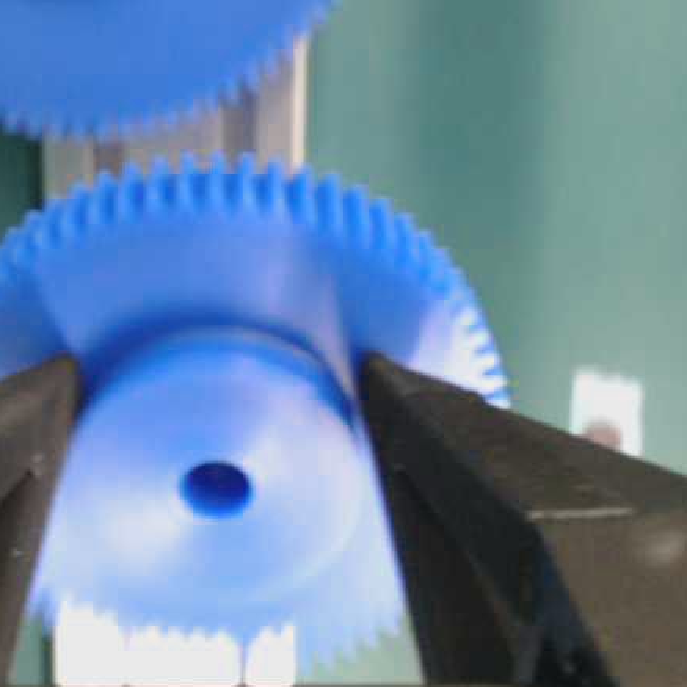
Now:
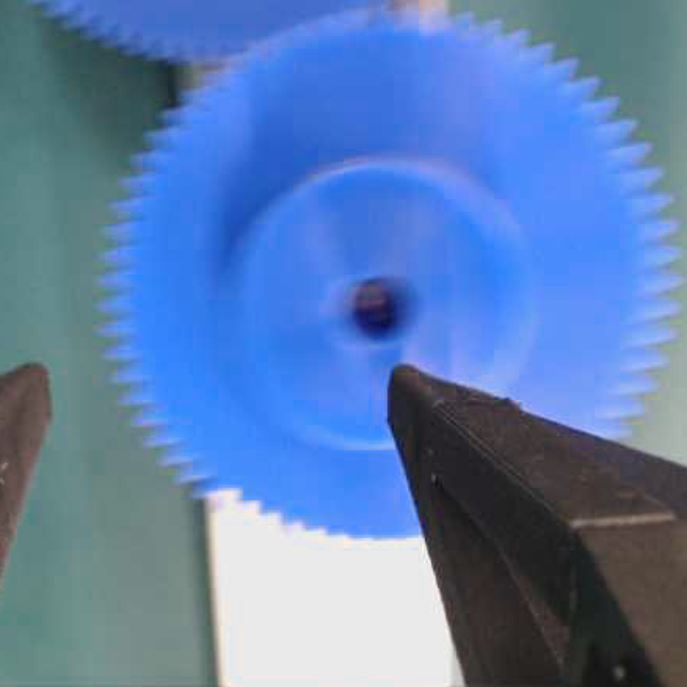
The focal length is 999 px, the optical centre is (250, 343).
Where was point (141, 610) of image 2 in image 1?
out of view
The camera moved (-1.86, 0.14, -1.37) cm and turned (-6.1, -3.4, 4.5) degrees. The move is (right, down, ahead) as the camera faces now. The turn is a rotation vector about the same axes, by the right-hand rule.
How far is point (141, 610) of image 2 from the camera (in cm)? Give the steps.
Match in image 1: out of view, so can't triangulate
Depth by eye ≈ 25.0 cm
